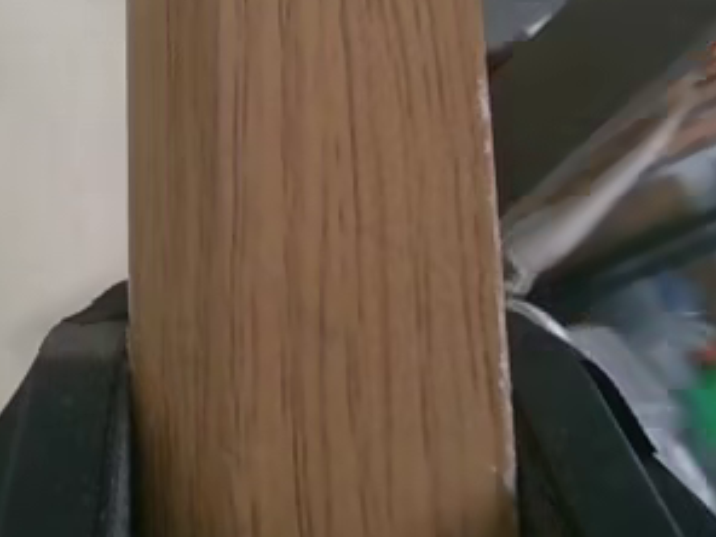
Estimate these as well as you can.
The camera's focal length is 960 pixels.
what depth is the point at x=475, y=170 at
1. 7.6 centimeters 2. 5.4 centimeters 3. 10.8 centimeters 4. 3.8 centimeters
1
Judge whether the point at x=470, y=504 lies more than 16 centimeters away from the camera.
1. No 2. Yes
1
Is the point at x=296, y=405 more than 20 centimeters from where the picture was taken?
1. No 2. Yes
1
distance from camera to the point at x=47, y=518?
1. 4.0 centimeters 2. 1.8 centimeters 3. 6.0 centimeters 4. 2.7 centimeters
3
